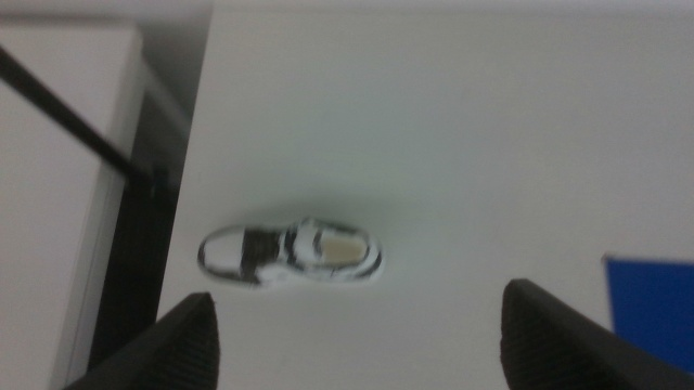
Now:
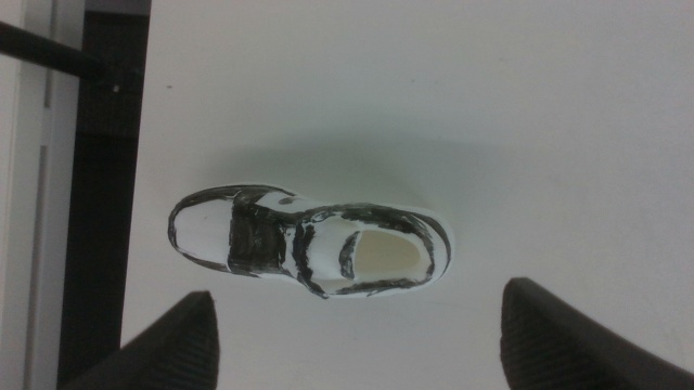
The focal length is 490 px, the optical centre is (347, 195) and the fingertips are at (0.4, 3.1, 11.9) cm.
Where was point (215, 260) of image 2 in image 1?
[230, 267]
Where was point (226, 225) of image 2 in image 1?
[238, 246]
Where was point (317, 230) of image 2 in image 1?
[298, 231]
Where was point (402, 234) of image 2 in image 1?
[350, 236]
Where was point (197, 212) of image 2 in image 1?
[219, 241]
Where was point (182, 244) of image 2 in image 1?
[208, 260]
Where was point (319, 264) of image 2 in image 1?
[300, 250]
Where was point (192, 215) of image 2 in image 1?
[215, 242]
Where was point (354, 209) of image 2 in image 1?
[320, 220]
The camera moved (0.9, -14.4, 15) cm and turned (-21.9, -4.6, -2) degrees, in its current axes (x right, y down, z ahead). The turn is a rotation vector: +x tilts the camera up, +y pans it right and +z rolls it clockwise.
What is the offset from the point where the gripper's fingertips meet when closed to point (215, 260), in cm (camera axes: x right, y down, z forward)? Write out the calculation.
Same point in image 1: (230, 267)
Lens distortion: small
Corrected for the turn = (230, 267) rotated by (21.9, 4.6, 2) degrees = (270, 74)
Disparity in y = 74 − 260 = -186 px
Pixels from centre = 74 − 195 = -121 px
Depth = (focal length × move down − pixels from centre × move ahead) / disparity = (490 × (-14.4) − (-121) × 15) / (-186) = (-7056 − (-1815)) / (-186) = -5241 / (-186) = 28.2 cm
Right of the camera = (x − centre x) × depth / focal length = (215 − 347) × 28.2 / 490 = -7.6 cm
Down from the camera = (y − centre y) × depth / focal length = (260 − 195) × 28.2 / 490 = 3.7 cm
From the fingertips = (right, down, depth) − fingertips = (-7.6, 3.7, 28.2) − (0.4, 3.1, 11.9) = (-8.0, 0.6, 16.3) cm
Between the fingers? no
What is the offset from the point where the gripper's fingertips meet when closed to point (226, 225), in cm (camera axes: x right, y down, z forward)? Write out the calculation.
Same point in image 1: (238, 246)
Lens distortion: small
Corrected for the turn = (238, 246) rotated by (21.9, 4.6, 2) degrees = (278, 52)
Disparity in y = 52 − 225 = -173 px
Pixels from centre = 52 − 195 = -143 px
Depth = (focal length × move down − pixels from centre × move ahead) / disparity = (490 × (-14.4) − (-143) × 15) / (-173) = (-7056 − (-2145)) / (-173) = -4911 / (-173) = 28.4 cm
Right of the camera = (x − centre x) × depth / focal length = (226 − 347) × 28.4 / 490 = -7.0 cm
Down from the camera = (y − centre y) × depth / focal length = (225 − 195) × 28.4 / 490 = 1.7 cm
From the fingertips = (right, down, depth) − fingertips = (-7.0, 1.7, 28.4) − (0.4, 3.1, 11.9) = (-7.4, -1.4, 16.5) cm
Between the fingers? no
